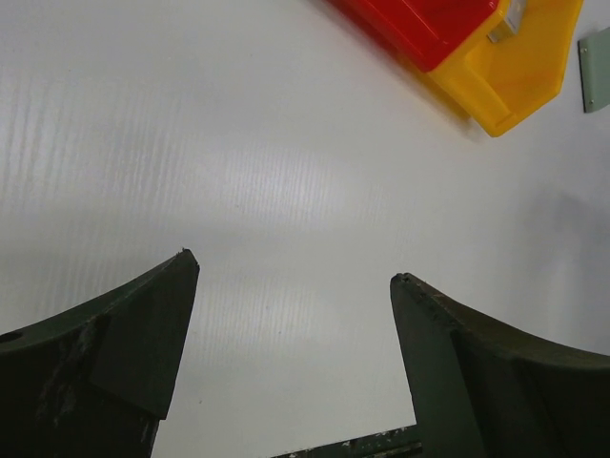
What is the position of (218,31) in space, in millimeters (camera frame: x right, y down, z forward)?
(-59, -135, 248)

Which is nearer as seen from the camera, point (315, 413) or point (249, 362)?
point (249, 362)

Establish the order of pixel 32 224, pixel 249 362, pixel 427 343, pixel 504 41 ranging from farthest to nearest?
1. pixel 504 41
2. pixel 249 362
3. pixel 32 224
4. pixel 427 343

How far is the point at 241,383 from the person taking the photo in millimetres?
278

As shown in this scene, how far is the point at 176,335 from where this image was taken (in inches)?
5.13

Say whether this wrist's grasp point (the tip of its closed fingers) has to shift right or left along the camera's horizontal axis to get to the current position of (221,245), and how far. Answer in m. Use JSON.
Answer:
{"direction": "left", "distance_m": 0.054}

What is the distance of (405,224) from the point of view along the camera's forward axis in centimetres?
36.0

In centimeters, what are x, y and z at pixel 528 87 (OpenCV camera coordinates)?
(21.8, -14.4, 36.5)

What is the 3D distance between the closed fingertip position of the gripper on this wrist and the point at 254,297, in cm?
13.6

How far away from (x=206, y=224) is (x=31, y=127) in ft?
0.359

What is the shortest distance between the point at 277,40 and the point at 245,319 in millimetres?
206

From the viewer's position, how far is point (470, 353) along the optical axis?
3.07 inches

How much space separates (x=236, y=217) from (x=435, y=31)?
0.219 meters

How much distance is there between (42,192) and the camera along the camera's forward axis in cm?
20.2

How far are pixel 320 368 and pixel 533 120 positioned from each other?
412 mm

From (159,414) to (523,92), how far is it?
0.413 meters

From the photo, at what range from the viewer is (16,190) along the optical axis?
196 millimetres

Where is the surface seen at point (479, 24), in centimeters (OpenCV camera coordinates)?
(13.5, -16.4, 29.0)

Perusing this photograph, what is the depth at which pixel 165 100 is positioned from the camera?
23.3cm

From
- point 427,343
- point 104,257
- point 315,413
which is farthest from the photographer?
point 315,413

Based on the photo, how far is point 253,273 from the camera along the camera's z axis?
0.905 ft

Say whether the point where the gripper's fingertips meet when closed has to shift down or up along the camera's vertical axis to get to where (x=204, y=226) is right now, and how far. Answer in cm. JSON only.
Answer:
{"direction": "up", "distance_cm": 2.3}

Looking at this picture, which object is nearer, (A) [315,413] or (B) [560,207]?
(A) [315,413]

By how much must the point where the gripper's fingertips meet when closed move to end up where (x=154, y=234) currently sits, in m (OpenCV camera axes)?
(-0.090, -0.018, 0.087)

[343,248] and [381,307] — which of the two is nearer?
[343,248]

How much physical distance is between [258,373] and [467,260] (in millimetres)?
268

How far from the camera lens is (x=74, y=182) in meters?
0.210
